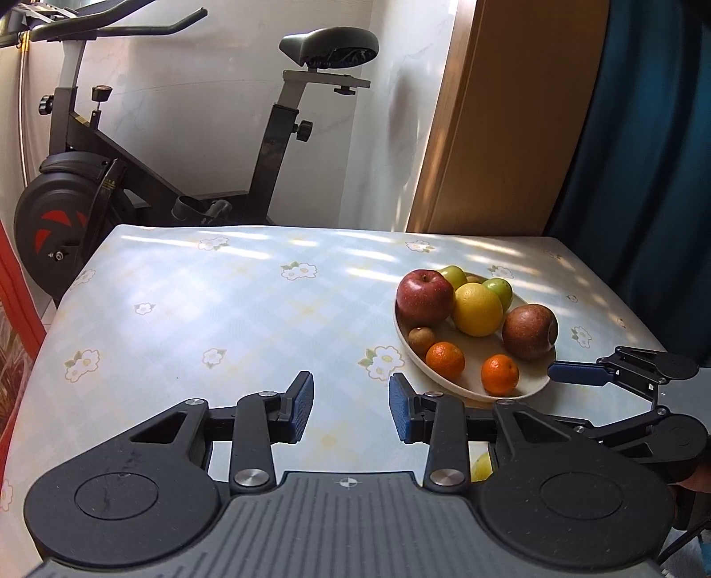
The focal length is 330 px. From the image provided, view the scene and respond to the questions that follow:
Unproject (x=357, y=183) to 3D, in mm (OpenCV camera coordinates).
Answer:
(23, -361, 980)

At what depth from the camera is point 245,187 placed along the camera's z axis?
1022 millimetres

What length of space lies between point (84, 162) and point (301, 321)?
2.403 ft

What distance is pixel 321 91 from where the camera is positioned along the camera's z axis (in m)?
0.883

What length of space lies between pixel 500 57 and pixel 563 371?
1.547 ft

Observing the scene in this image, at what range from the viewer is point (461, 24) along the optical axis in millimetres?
366

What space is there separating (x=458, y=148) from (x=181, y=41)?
0.860 metres

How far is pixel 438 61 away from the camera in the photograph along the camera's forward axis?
466 millimetres

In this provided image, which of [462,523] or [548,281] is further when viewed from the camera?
[548,281]

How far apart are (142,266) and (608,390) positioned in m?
0.625

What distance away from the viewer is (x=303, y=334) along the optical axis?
1.086ft

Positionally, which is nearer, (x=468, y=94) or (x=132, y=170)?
(x=468, y=94)

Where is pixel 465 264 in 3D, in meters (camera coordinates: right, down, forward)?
(0.177, -0.055, 0.484)

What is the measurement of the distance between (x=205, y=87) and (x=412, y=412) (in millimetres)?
1060

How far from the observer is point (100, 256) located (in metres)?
0.378

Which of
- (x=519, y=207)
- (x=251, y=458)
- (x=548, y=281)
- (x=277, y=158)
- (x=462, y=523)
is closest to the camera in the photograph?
(x=462, y=523)

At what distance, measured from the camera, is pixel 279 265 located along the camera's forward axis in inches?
16.36

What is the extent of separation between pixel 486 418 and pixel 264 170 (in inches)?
30.61

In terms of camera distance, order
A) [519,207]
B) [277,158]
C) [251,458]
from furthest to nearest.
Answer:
1. [277,158]
2. [519,207]
3. [251,458]

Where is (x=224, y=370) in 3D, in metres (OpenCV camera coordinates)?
(-0.113, 0.063, 0.282)

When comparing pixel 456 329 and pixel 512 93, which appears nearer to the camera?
pixel 456 329

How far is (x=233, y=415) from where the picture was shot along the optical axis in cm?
9.5

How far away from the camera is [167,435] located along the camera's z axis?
0.078 metres
